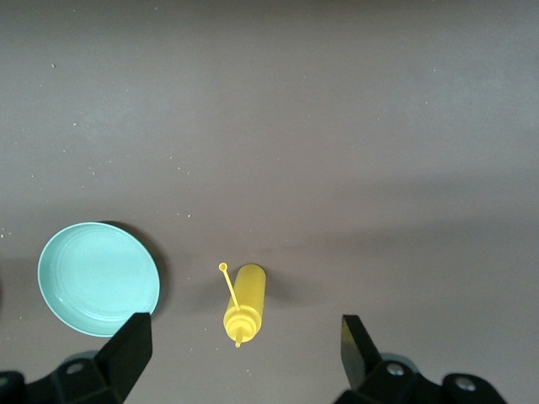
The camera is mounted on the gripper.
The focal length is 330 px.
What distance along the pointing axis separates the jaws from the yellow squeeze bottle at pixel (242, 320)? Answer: 21.4 cm.
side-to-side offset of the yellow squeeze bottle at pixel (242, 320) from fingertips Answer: 2.2 cm left.
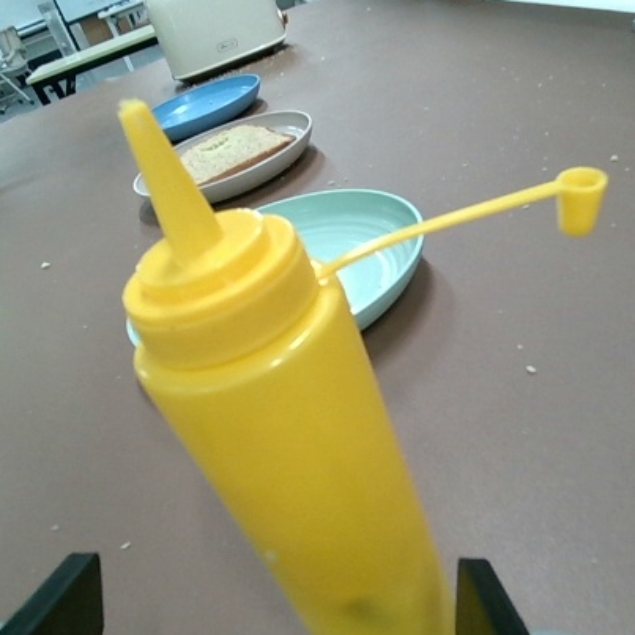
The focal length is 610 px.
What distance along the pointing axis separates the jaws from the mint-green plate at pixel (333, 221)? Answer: 30.1 cm.
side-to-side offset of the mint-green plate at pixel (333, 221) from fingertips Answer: 1.9 cm right.
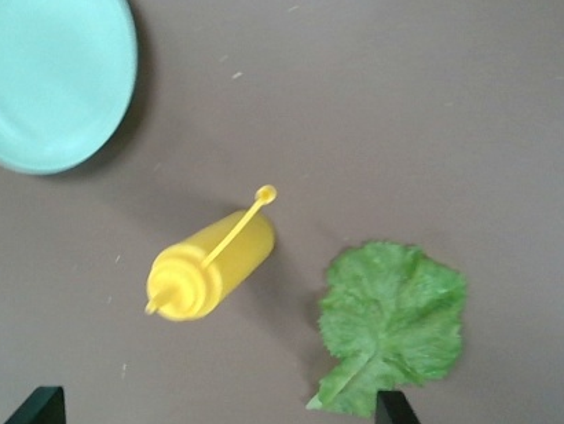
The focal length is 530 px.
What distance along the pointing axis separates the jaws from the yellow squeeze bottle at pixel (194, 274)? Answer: 15.2 cm.
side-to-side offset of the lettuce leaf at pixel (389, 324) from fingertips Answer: 11.7 cm right.
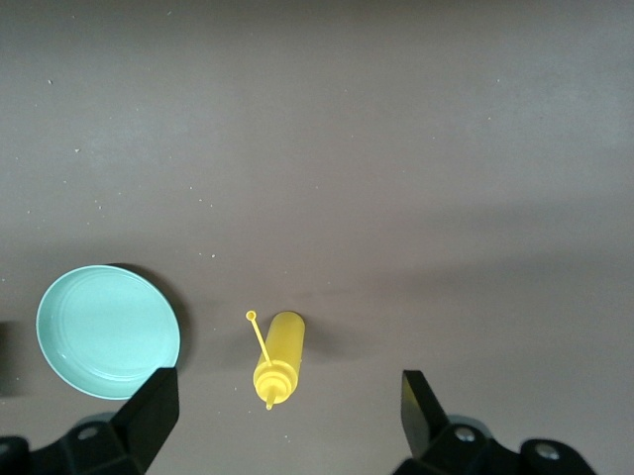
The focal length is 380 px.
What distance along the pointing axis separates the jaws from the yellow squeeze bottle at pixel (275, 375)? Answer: 21.5 cm.
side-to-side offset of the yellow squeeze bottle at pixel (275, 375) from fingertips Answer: 3.2 cm left.
